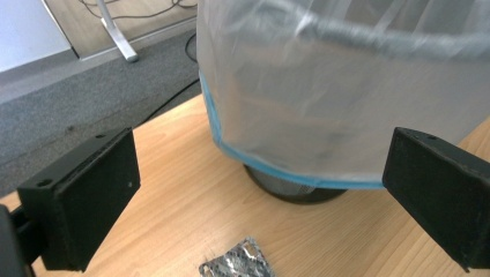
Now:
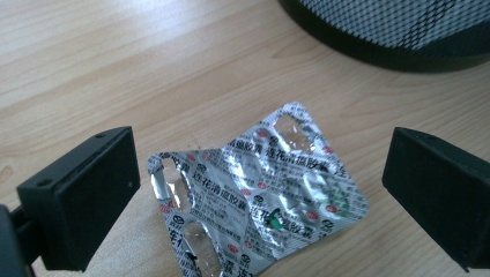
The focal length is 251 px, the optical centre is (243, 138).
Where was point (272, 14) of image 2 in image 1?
[242, 177]
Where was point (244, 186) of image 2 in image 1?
[234, 271]
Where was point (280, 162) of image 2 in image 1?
[246, 261]
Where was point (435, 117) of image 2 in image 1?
[316, 227]
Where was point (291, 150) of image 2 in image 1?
[250, 256]
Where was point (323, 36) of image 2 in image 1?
[265, 190]
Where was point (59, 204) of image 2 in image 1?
on the gripper
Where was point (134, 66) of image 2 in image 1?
[181, 215]
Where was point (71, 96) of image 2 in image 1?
[155, 234]
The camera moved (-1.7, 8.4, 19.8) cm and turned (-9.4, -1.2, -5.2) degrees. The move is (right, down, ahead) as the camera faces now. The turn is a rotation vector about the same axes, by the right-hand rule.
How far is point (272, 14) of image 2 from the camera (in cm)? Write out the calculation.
In image 1: (242, 177)
Lens distortion: small
With the camera's turn undone = (242, 177) rotated by (9.4, 1.2, 5.2) degrees = (246, 136)
Shift in y = 136 - 14 = 122 px
Pixels from centre = 136 - 138 = -2 px
Depth = (focal length * move down - pixels from centre * move ahead) / shift = (251 * 8.4 - (-2) * 19.8) / 122 = (2108.4 - (-39.6)) / 122 = 2148 / 122 = 17.6 cm
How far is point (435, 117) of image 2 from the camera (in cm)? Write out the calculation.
In image 1: (316, 227)
Lens distortion: small
With the camera's turn undone = (316, 227) rotated by (9.4, 1.2, 5.2) degrees = (312, 189)
Shift in x = 312 - 435 = -123 px
Pixels from centre = 312 - 243 = 69 px
Depth = (focal length * move right - pixels from centre * move ahead) / shift = (251 * (-1.7) - 69 * 19.8) / (-123) = (-426.7 - 1366.2) / (-123) = -1792.9 / (-123) = 14.6 cm
